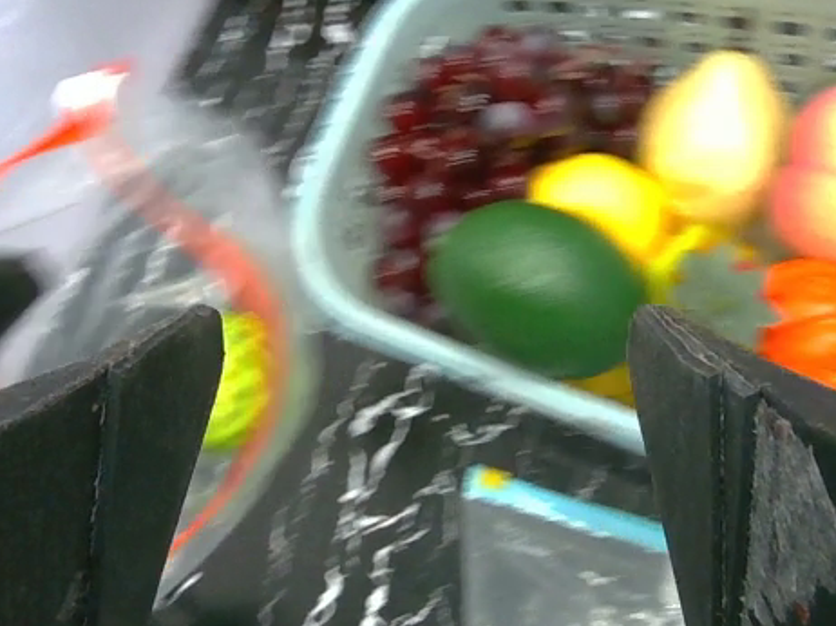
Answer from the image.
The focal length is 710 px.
Work out how far the yellow fruit at (715,131) is from the camera's viewpoint. In inches, please. No need to be exact.
Answer:
12 in
left or right for the dark green avocado at (538,286)
Answer:
right
